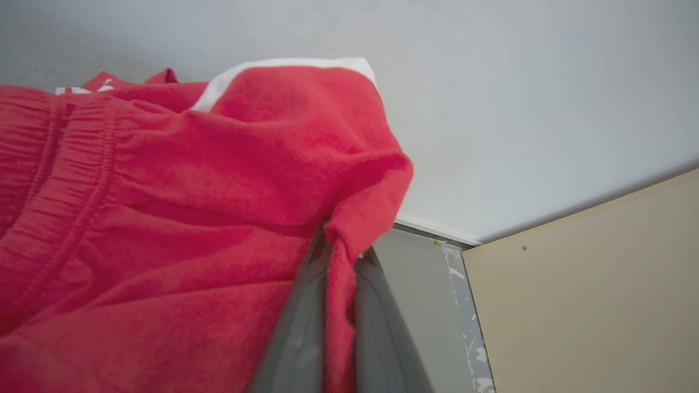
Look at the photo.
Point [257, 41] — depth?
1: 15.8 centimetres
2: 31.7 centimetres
2
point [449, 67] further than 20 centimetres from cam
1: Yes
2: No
1
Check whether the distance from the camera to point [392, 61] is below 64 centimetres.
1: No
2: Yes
2
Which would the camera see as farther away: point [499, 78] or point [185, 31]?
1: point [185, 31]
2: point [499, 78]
2
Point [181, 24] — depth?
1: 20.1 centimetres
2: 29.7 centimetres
2
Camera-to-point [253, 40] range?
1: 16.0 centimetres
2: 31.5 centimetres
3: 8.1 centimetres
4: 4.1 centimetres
2
